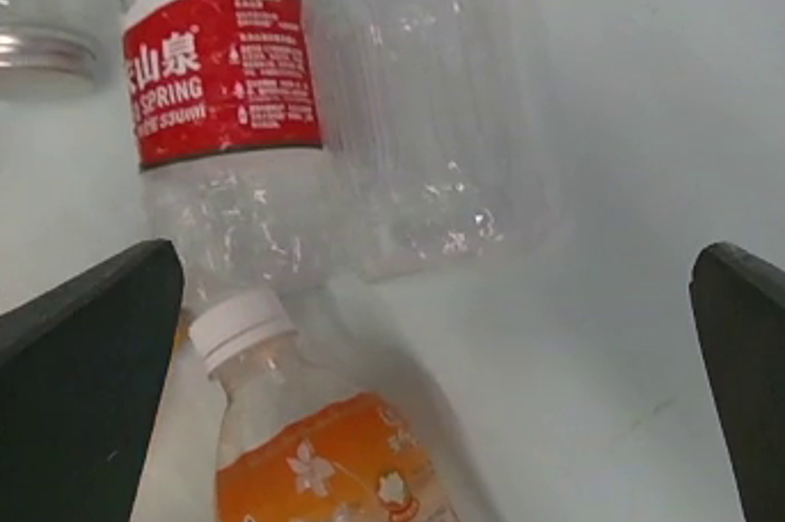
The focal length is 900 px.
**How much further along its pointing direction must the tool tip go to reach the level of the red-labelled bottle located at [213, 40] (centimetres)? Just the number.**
11.4

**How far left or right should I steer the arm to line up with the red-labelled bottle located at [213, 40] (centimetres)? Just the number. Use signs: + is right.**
-6.6

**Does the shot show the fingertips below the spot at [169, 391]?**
no

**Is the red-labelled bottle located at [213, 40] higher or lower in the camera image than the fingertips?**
higher

